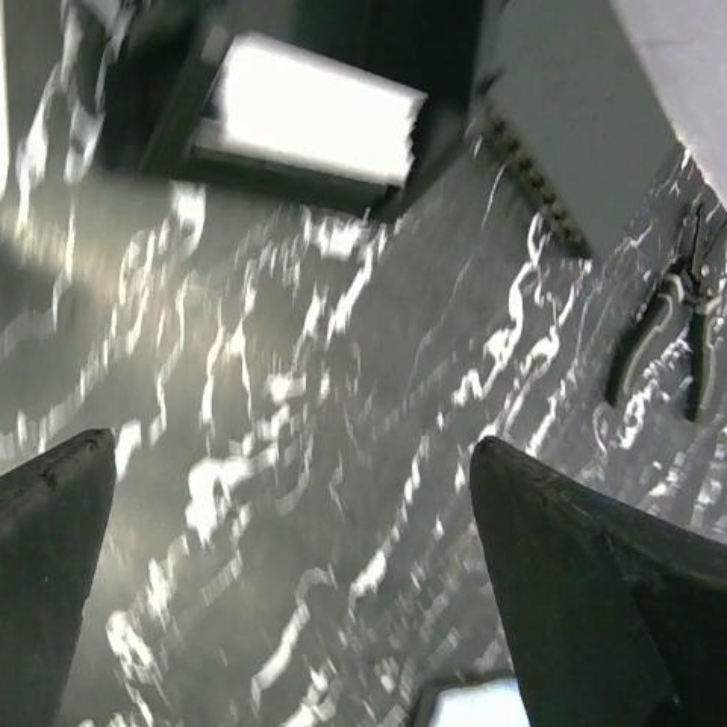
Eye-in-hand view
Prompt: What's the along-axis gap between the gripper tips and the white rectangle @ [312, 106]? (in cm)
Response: 15 centimetres in the pointing direction.

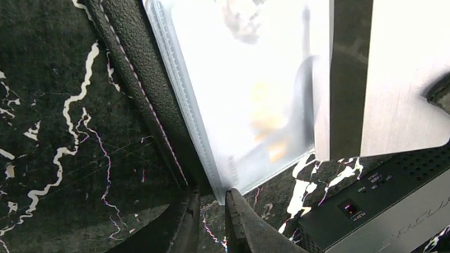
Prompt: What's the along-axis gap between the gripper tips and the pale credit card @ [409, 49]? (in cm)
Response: 2 centimetres in the pointing direction.

